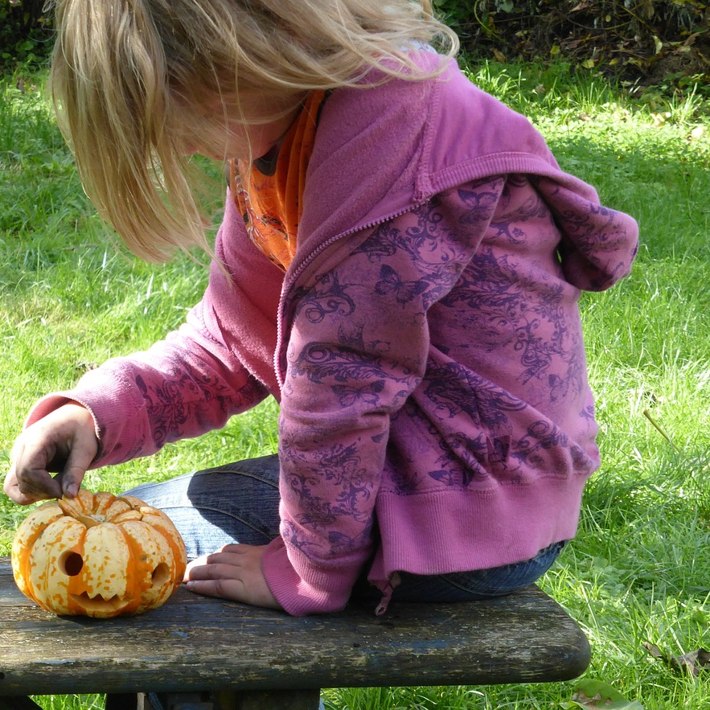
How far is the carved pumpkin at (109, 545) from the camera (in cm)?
164.6
